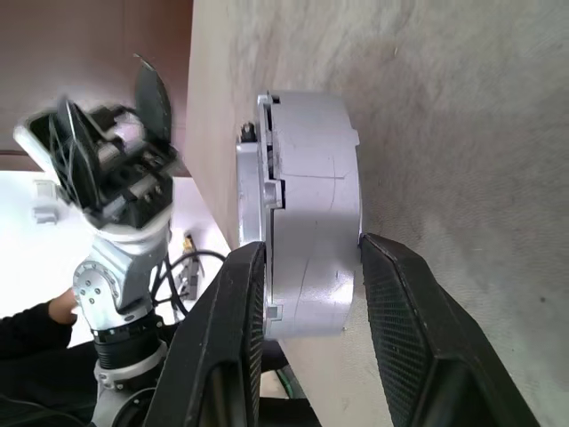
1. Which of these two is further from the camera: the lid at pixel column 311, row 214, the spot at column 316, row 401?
The spot at column 316, row 401
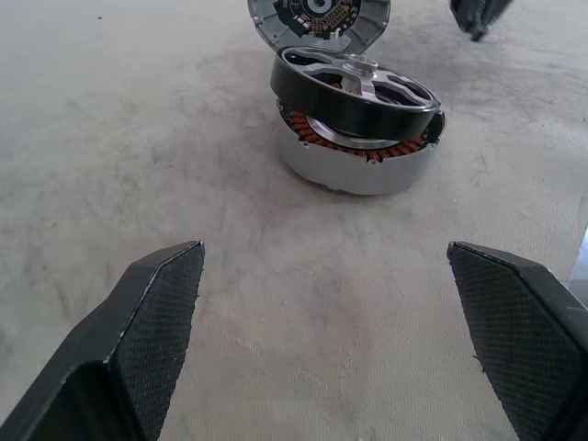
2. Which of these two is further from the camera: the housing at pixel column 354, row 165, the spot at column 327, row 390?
The housing at pixel column 354, row 165
